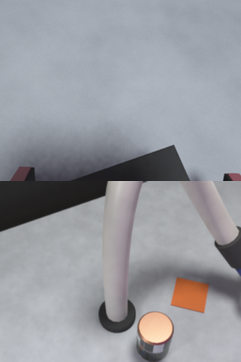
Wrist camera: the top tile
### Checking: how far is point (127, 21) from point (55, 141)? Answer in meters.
0.098 m

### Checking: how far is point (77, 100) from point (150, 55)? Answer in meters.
0.059 m

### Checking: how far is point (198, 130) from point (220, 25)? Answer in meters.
0.086 m

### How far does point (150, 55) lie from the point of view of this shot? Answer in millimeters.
174 mm

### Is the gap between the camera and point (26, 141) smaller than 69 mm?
No

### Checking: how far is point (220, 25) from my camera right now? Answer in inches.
7.6 in

